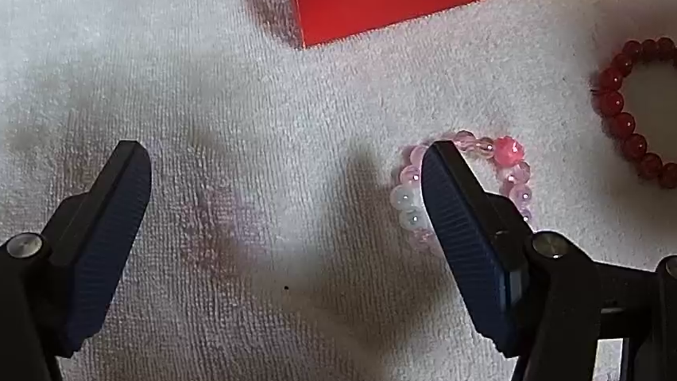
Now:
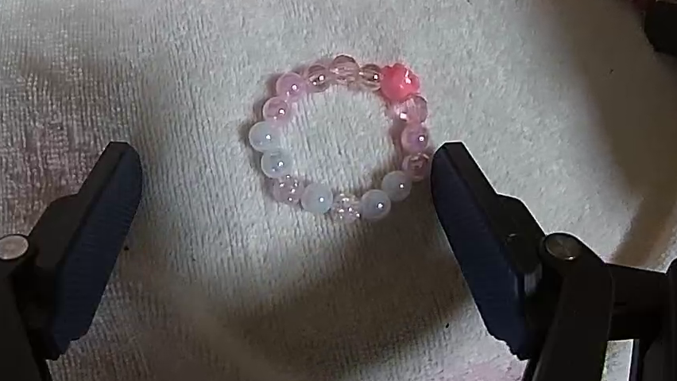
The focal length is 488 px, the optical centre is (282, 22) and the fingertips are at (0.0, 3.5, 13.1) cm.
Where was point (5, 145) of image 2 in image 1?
[178, 204]
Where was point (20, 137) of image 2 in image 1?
[192, 197]
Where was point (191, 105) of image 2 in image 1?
[341, 171]
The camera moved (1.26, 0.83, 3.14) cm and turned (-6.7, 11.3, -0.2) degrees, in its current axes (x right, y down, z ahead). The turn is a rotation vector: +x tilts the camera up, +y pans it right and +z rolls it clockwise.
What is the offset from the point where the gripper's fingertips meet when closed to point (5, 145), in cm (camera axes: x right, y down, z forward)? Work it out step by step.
Same point in image 1: (178, 204)
Lens distortion: too large to triangulate
Depth ≈ 11.9 cm
Right of the camera ≈ -7.8 cm
Down from the camera ≈ 3.5 cm
From the fingertips = (right, down, depth) - fingertips = (-7.8, 3.5, 11.9) - (0.0, 3.5, 13.1) = (-7.8, 0.0, -1.2) cm
Between the fingers? no
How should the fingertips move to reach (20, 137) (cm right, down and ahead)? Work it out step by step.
Same point in image 1: (192, 197)
Lens distortion: too large to triangulate
Depth ≈ 12.1 cm
Right of the camera ≈ -7.4 cm
Down from the camera ≈ 3.2 cm
From the fingertips = (right, down, depth) - fingertips = (-7.4, 3.2, 12.1) - (0.0, 3.5, 13.1) = (-7.4, -0.3, -1.0) cm
Between the fingers? no
